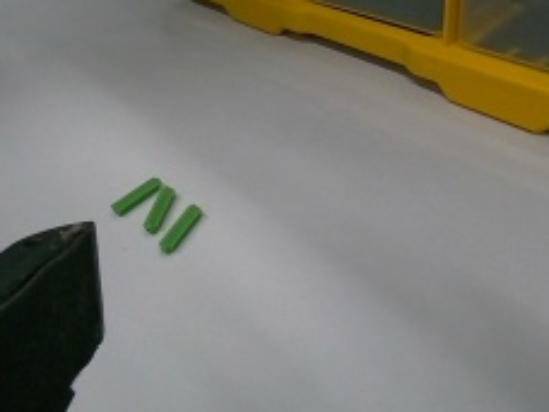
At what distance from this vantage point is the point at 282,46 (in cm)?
34.8

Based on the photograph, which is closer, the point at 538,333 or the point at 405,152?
the point at 538,333

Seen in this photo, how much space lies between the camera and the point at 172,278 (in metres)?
0.212

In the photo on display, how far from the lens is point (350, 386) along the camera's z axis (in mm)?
164

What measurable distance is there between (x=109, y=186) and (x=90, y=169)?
0.071ft

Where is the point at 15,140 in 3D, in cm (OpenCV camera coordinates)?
(-15.2, -3.8, 31.5)

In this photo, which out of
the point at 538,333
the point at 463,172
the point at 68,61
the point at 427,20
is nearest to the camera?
the point at 538,333

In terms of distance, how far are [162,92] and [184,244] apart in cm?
13.8

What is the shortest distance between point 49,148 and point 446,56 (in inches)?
8.75

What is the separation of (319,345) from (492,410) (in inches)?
2.24

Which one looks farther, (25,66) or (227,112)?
(25,66)

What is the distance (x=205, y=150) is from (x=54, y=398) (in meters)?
0.204

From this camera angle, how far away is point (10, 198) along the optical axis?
272 mm

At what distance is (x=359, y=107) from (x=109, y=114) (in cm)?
15.0

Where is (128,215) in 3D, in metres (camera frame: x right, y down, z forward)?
(-0.067, 0.004, 0.245)

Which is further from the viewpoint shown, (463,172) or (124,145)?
(124,145)

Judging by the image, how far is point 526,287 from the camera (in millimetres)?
178

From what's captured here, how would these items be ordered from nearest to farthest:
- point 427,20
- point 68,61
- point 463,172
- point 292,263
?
point 292,263, point 463,172, point 427,20, point 68,61

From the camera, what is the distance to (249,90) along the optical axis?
1.023ft

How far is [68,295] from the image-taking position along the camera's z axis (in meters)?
0.081

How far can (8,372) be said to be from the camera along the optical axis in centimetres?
6.6

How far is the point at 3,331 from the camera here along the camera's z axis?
0.066m

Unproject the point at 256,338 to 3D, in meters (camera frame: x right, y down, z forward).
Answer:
(-0.006, 0.046, 0.184)
